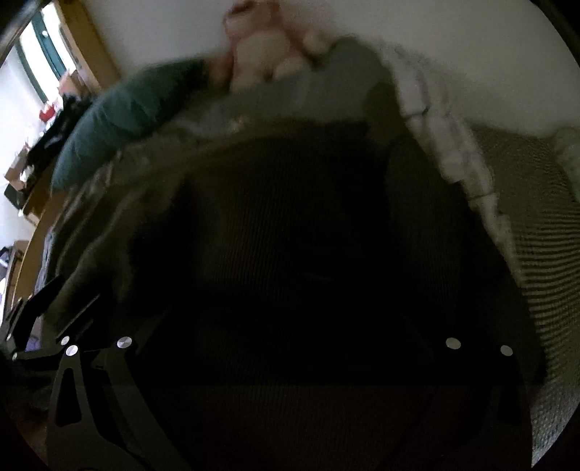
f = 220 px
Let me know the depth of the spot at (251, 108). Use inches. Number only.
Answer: 12.1
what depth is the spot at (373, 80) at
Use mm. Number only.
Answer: 269
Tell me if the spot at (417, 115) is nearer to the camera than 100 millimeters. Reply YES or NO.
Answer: NO
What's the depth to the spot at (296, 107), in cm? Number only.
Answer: 27.1
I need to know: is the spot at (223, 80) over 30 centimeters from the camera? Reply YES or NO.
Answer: YES
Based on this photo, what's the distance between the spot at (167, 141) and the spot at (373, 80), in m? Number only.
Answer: 0.361
